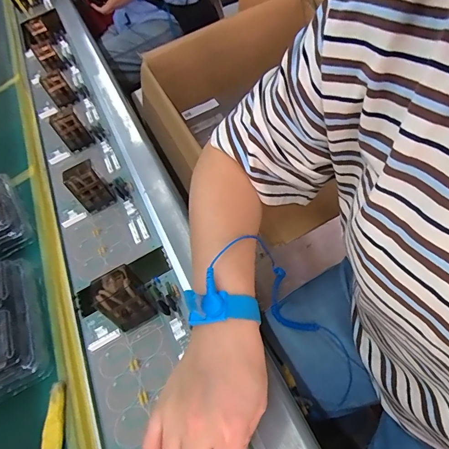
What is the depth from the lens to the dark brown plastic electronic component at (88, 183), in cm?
50.7
